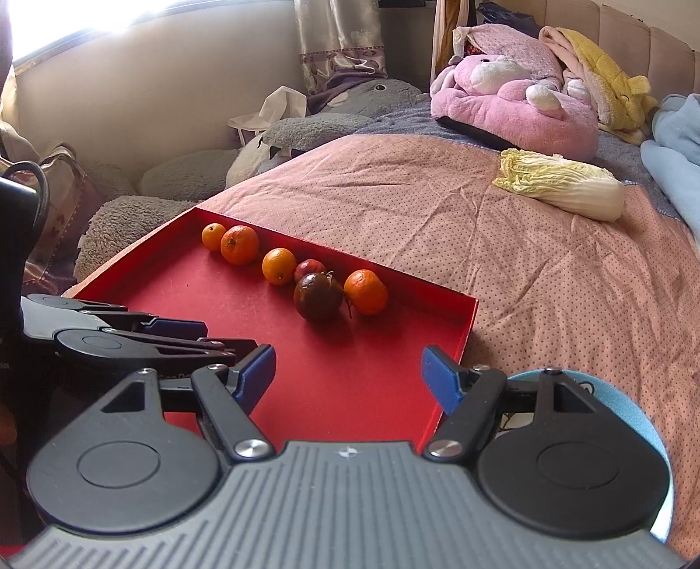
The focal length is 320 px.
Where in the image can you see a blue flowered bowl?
(635, 407)

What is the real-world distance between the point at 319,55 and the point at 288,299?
1.514 meters

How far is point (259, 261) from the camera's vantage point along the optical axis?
33.2 centimetres

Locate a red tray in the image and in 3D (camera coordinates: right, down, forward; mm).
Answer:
(245, 315), at (-92, 37, 281)

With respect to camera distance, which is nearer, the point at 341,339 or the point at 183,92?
the point at 341,339

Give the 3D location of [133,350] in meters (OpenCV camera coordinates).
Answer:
(-0.089, 0.031, 0.110)

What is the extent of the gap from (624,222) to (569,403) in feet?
1.577

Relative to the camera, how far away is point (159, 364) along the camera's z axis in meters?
0.111

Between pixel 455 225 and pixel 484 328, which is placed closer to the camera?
pixel 484 328

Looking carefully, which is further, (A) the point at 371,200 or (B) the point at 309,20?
(B) the point at 309,20

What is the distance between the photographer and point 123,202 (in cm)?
70.4

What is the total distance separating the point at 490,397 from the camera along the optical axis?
7.6cm

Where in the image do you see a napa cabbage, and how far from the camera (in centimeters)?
[565, 184], 37.4 centimeters

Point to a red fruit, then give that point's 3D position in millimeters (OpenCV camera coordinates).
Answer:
(309,268), at (-35, -5, 286)

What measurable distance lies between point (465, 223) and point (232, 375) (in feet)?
1.152

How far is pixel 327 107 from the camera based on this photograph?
126.4 cm

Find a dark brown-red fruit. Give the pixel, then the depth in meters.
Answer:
(318, 296), 0.257 meters

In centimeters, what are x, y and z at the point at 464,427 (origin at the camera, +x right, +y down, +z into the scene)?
(2.5, 3.4, 6.3)

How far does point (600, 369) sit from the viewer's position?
216 millimetres

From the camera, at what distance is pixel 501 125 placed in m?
0.495

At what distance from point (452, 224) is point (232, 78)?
126.4cm

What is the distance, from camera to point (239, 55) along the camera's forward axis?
1121 mm
